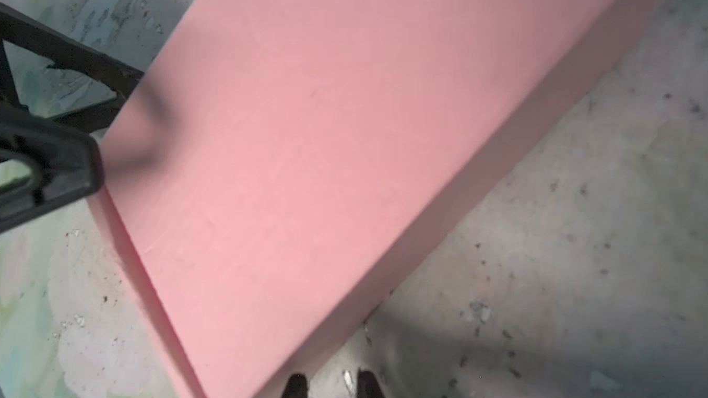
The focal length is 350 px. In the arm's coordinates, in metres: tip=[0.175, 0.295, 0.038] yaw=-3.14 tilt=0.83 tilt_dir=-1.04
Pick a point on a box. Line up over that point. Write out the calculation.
Box: pixel (360, 105)
Spot straight below the gripper: (360, 369)
Gap right in the image ~ 0.019 m
Gap up in the image ~ 0.066 m
Image right, in the arm's axes = (cos(yaw), sin(yaw)) = (cos(-3.14), sin(-3.14)) = (-1.000, -0.002)
Image up, in the arm's axes = (-sin(yaw), cos(yaw)) = (0.002, -1.000)
Move = gap right * image right + gap up * image up = 0.019 * (-1.000, -0.002) + 0.066 * (0.002, -1.000) = (-0.019, -0.066) m
Target = tip + move = (0.175, 0.295) + (-0.019, -0.066) = (0.156, 0.229) m
Length of the move = sqrt((-0.019)**2 + (-0.066)**2) = 0.069 m
Lined up before the move (within 0.02 m)? 0.069 >= 0.02, so no
